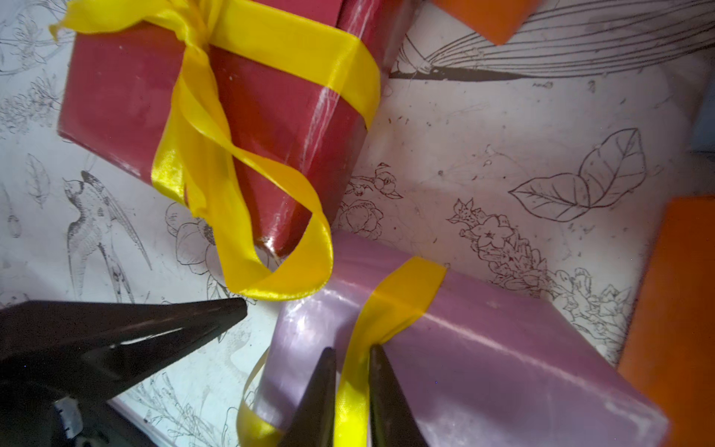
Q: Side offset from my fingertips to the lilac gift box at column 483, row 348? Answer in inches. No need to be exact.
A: That's 2 in right.
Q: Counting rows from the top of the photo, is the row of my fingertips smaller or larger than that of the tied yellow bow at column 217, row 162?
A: The row number is larger for the fingertips.
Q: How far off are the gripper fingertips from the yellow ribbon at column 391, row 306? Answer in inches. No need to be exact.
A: Around 1 in, I'd say.
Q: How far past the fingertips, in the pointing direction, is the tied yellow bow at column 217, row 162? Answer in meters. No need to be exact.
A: 0.03 m from the fingertips.
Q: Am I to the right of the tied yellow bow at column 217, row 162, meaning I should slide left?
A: Yes
